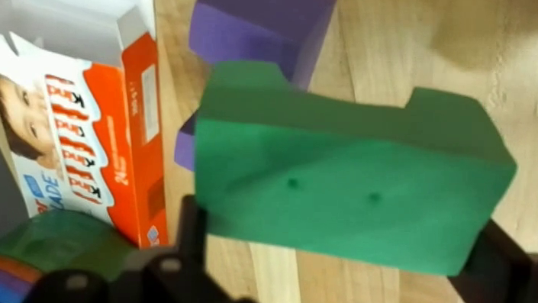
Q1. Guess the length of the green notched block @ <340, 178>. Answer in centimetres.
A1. 7.4 centimetres, roughly.

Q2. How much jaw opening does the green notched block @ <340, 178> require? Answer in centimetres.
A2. Best guess: 4.0 centimetres.

